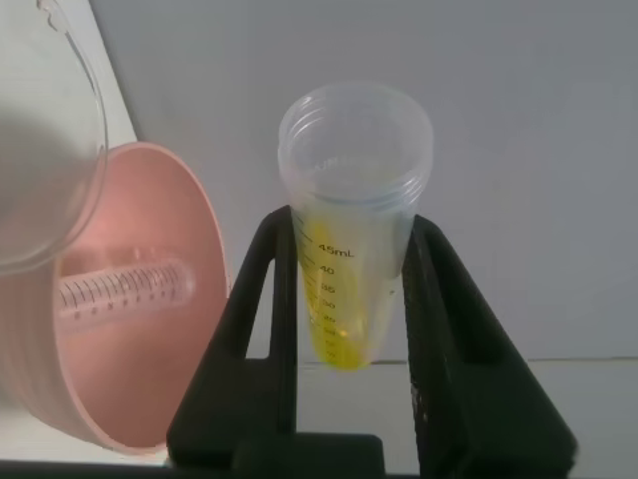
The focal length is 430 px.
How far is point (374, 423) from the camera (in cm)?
43.1
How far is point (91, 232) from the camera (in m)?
0.24
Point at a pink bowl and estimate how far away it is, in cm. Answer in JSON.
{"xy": [97, 379], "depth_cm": 23.2}
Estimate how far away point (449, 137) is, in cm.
28.7
